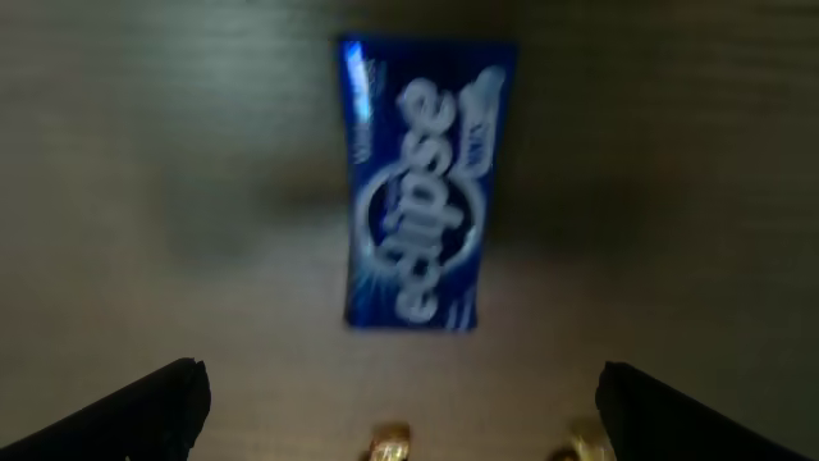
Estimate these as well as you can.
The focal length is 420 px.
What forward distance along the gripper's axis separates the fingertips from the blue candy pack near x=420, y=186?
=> 1.7 centimetres.
